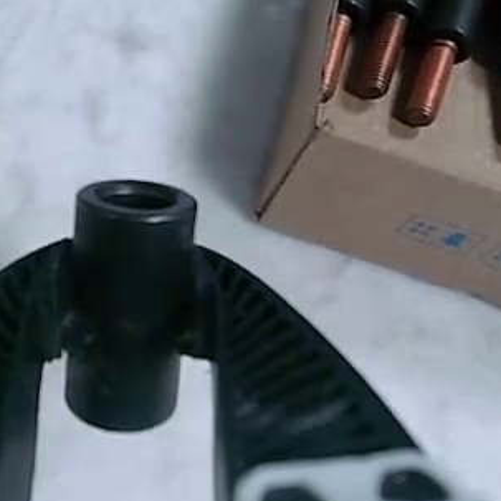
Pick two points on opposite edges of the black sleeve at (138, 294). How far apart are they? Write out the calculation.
Real size ≈ 4.4 cm
Edge pixels: (138, 181), (138, 430)
Size in pixels = 430 - 181 = 249 px
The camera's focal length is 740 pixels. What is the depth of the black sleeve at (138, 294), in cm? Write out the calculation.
Depth = focal length · real size / size in pixels = 740 · 4.4 / 249 = 13.1 cm
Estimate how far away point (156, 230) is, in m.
0.12
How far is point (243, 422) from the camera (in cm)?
8.9
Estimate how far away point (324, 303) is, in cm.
20.4
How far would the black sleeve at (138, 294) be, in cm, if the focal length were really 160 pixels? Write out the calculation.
Depth = focal length · real size / size in pixels = 160 · 4.4 / 249 = 2.8 cm
